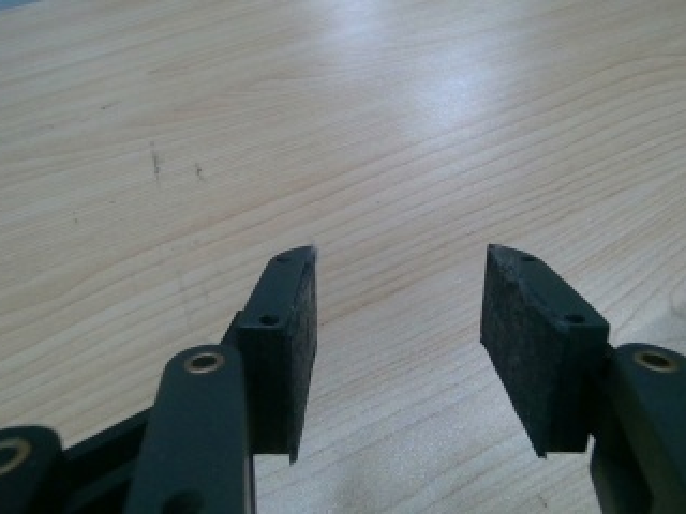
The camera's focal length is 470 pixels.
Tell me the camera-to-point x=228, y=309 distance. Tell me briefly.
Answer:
In camera coordinates, point x=228, y=309 has a depth of 189 mm.
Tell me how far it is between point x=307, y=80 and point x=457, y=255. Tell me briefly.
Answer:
The distance from point x=307, y=80 to point x=457, y=255 is 160 mm.
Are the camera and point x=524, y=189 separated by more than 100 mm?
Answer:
Yes
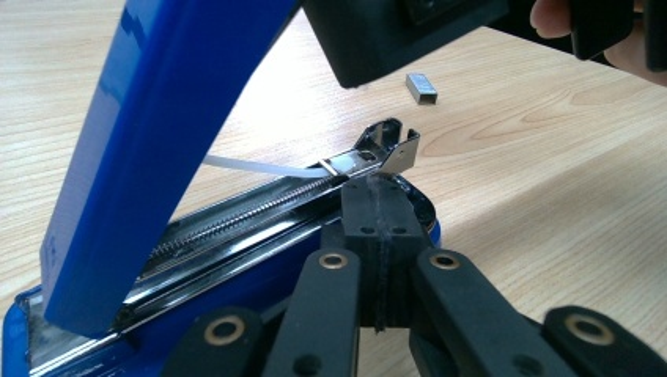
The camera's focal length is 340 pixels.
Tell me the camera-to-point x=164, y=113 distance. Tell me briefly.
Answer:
In camera coordinates, point x=164, y=113 has a depth of 54 mm.
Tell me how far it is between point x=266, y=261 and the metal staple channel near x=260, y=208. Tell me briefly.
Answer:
The distance from point x=266, y=261 to the metal staple channel near x=260, y=208 is 16 mm.
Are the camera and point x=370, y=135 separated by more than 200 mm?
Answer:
No
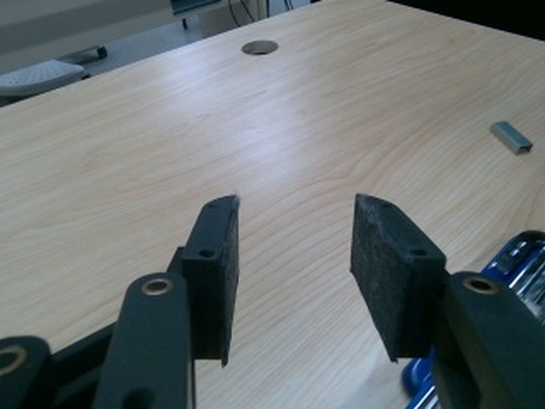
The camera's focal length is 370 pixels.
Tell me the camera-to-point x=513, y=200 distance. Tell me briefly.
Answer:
In camera coordinates, point x=513, y=200 has a depth of 269 mm.
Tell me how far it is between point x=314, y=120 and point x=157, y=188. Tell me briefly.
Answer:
The distance from point x=314, y=120 to point x=157, y=188 is 161 mm.
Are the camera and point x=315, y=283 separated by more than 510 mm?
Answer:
No
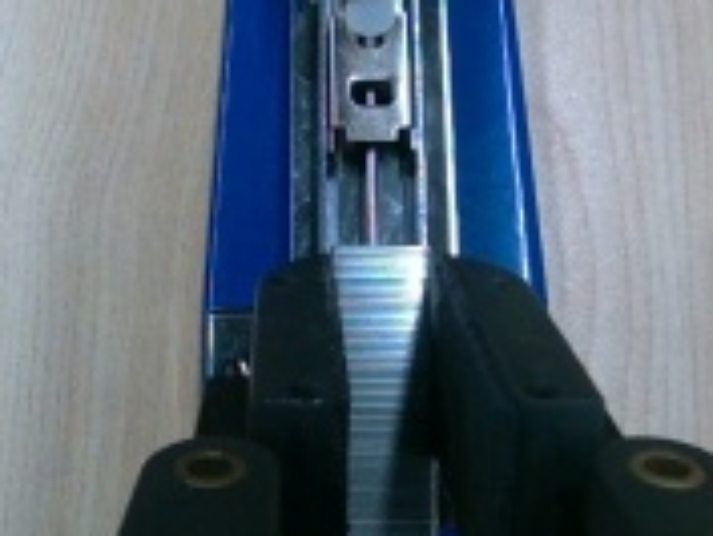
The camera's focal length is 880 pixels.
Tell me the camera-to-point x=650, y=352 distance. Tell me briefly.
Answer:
In camera coordinates, point x=650, y=352 has a depth of 152 mm.
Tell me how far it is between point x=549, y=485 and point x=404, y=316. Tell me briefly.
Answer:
The distance from point x=549, y=485 to point x=404, y=316 is 31 mm.
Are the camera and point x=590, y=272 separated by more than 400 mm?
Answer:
No
